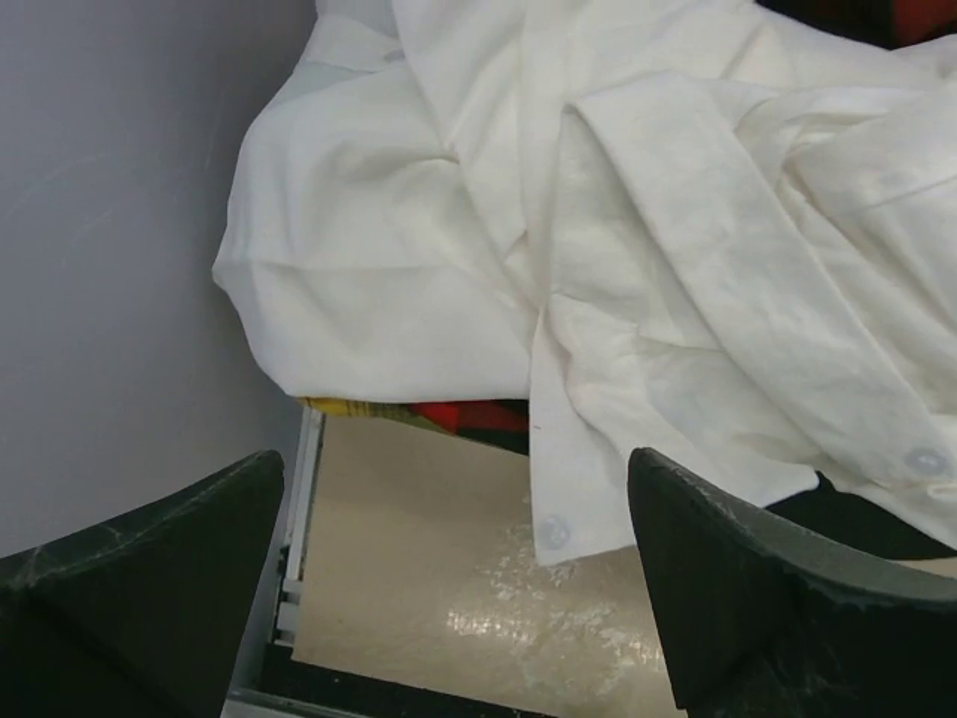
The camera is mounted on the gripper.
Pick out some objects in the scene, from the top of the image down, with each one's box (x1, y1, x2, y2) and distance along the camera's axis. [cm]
1. white cloth garment: [215, 0, 957, 564]; 22.0 cm
2. red plaid fabric: [407, 399, 529, 455]; 25.1 cm

